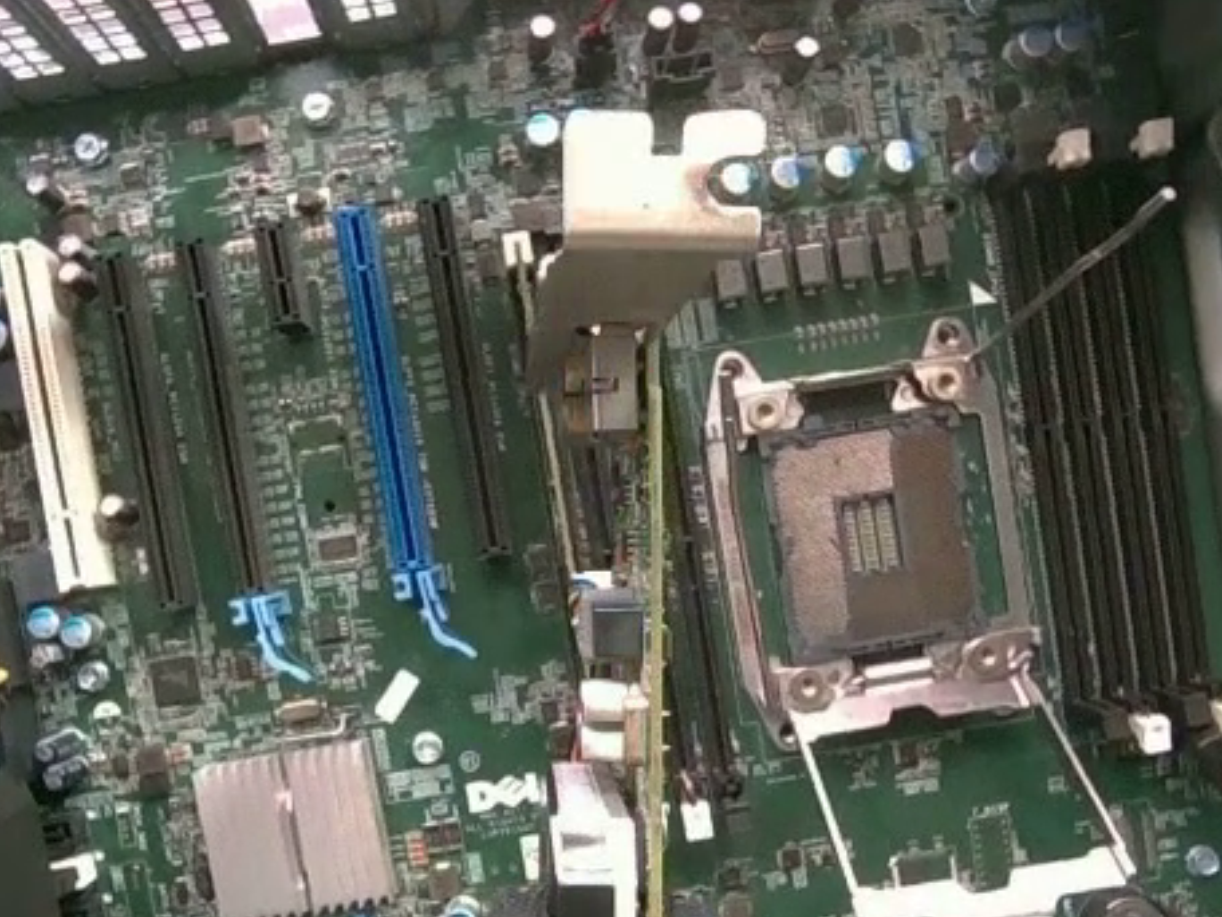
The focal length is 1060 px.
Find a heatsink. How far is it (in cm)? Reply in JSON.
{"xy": [290, 835], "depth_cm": 26.6}
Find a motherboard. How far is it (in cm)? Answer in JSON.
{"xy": [306, 483], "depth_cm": 27.1}
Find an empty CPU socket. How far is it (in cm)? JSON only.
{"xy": [872, 510], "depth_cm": 27.0}
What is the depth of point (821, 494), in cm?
26.9
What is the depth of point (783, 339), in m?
0.269
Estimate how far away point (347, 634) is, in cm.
27.1
